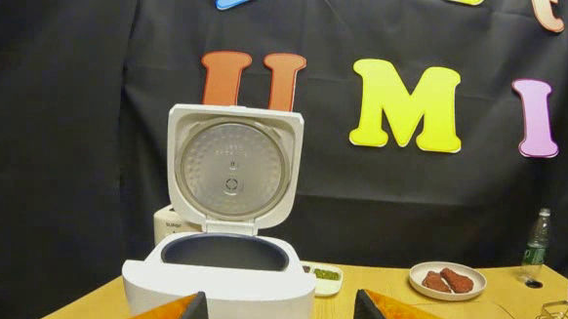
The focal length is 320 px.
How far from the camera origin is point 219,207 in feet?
1.743

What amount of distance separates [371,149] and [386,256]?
349mm

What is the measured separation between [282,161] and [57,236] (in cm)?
66.4

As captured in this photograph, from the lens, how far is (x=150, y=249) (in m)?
0.873

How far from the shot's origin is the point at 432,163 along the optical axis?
2.624ft

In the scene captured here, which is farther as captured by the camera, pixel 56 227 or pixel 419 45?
pixel 419 45

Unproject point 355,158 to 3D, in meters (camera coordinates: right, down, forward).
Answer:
(0.196, -0.003, 0.835)

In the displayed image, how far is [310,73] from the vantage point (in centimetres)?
84.8

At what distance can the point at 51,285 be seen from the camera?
24.02 inches

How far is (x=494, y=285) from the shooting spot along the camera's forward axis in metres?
0.559

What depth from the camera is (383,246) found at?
2.688ft

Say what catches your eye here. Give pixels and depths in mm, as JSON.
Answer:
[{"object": "plate", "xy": [448, 280], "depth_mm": 589}]

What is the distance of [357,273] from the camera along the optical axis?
2.252ft

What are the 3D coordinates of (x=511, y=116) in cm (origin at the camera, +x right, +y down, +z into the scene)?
(67.5, -14.5, 73.6)

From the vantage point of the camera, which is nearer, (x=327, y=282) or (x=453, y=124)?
(x=327, y=282)

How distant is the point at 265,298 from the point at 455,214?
0.715m

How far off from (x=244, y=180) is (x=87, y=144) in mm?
536

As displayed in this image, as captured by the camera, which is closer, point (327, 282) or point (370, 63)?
point (327, 282)
